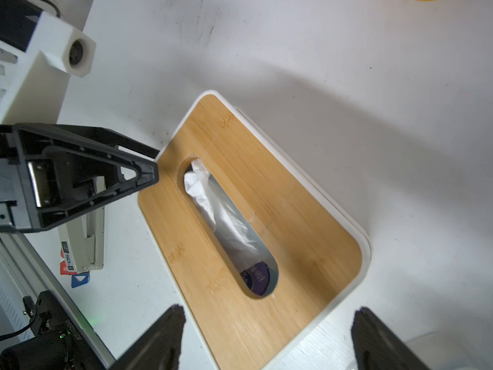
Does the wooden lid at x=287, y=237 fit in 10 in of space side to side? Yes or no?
Yes.
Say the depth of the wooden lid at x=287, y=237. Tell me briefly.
Depth: 5.7 in.
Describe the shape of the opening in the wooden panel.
A long slot with rounded ends
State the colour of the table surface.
The table surface is white.
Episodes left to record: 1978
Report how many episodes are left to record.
There are 1978 episodes left to record.
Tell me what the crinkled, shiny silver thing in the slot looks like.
It looks like a piece of foil or a foil-like wrapper.
